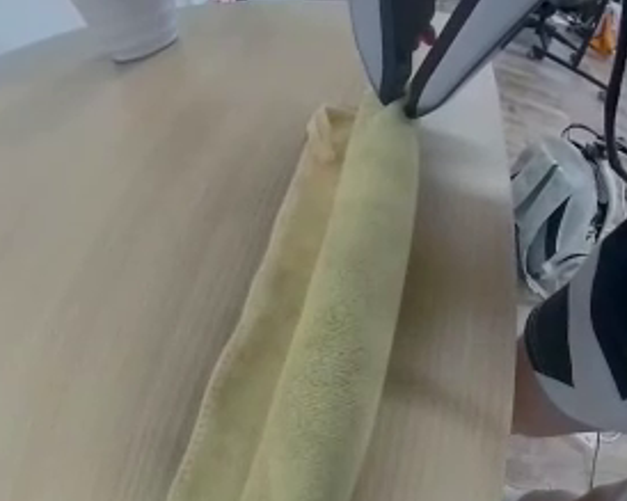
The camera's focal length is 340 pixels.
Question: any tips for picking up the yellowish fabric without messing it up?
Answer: Grip it gently through all its layers and lift slowly so it doesn't come undone.

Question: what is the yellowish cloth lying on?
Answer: It's lying on a light wood-grain tabletop.

Question: Report the point-to-point distance between the towel at 332,323 and point 278,156. I need it in cm. Digits only.
Answer: 12.3

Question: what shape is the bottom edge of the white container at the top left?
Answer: Its bottom edge is rounded.

